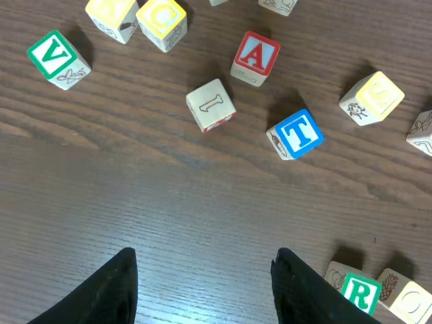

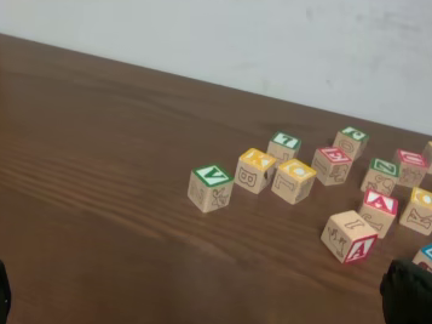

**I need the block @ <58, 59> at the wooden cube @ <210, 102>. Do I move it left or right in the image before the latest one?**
right

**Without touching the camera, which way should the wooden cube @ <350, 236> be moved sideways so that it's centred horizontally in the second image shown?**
left

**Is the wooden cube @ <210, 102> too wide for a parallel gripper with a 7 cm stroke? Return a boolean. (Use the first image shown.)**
false

